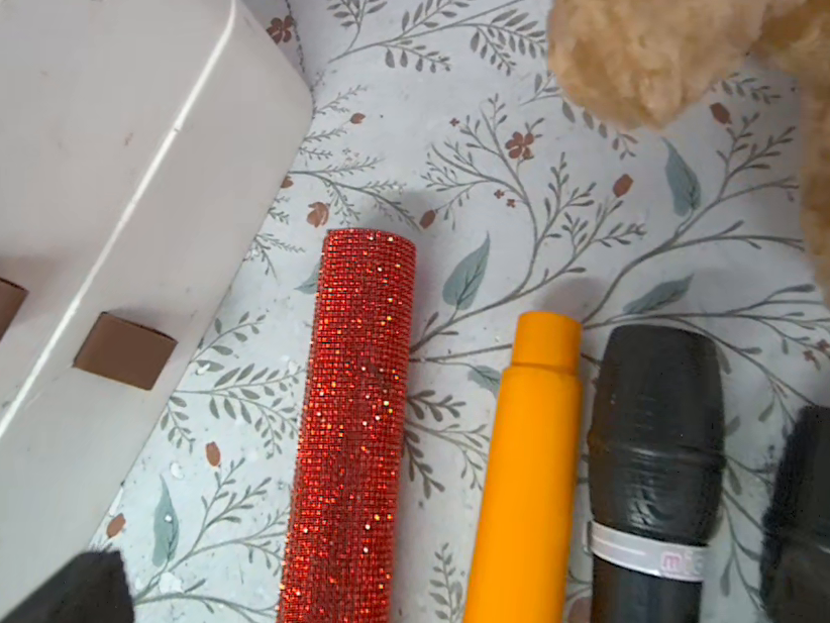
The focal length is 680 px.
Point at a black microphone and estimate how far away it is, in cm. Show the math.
Pixel: (657, 460)
Endpoints: (593, 576), (702, 580)
Size in pixels = √((702 - 593)² + (580 - 576)²) = 109 px
Physical size ≈ 3.3 cm
Depth = focal length × physical size / size in pixels = 680 × 3.3 / 109 = 20.6 cm
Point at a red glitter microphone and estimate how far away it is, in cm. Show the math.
Pixel: (334, 599)
Endpoints: (288, 527), (393, 537)
Size in pixels = √((393 - 288)² + (537 - 527)²) = 105 px
Physical size ≈ 3.6 cm
Depth = focal length × physical size / size in pixels = 680 × 3.6 / 105 = 23.3 cm
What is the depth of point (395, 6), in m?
0.343
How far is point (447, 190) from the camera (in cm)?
30.5
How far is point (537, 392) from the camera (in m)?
0.240
